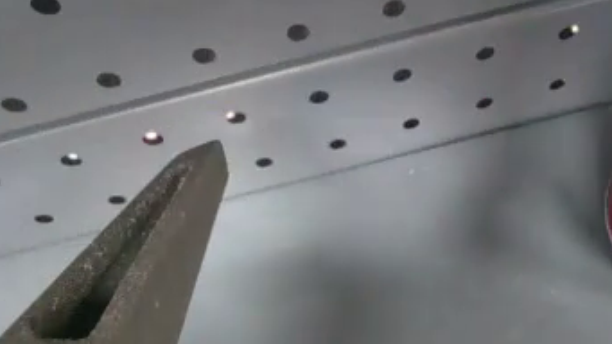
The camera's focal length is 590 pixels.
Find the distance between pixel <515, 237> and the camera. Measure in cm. Approximately 18 cm.
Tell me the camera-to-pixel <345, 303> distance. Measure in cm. Approximately 18 cm.
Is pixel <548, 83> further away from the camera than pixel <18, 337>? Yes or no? Yes.
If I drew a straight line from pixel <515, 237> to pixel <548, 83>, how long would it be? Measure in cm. Approximately 5 cm.
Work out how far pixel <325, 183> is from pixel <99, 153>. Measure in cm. Approximately 7 cm.
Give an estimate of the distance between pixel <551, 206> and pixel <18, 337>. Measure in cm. Approximately 15 cm.
